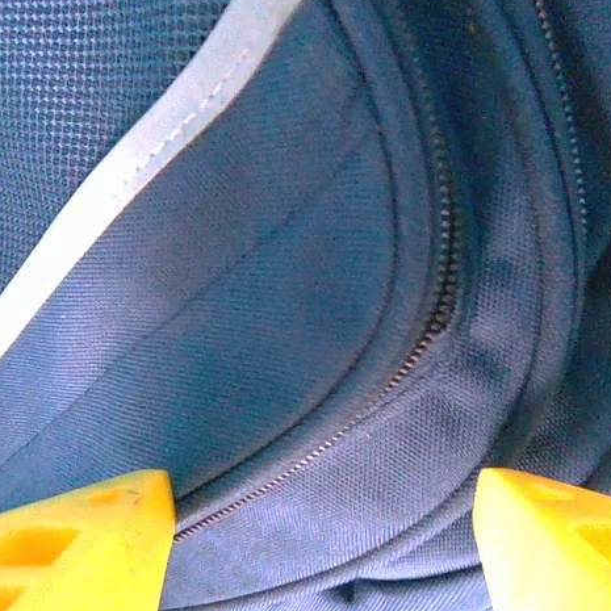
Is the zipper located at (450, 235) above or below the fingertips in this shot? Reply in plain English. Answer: In the shot, the zipper located at (450, 235) is above the fingertips.
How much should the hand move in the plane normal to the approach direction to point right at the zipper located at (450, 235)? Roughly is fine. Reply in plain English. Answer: The gripper should go 2 cm to the right and 5 cm up.
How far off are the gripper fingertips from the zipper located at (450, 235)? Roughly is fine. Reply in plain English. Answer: About 5 cm from the zipper located at (450, 235).
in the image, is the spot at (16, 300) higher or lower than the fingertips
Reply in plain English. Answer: In the image, the spot at (16, 300) appears higher than the fingertips.
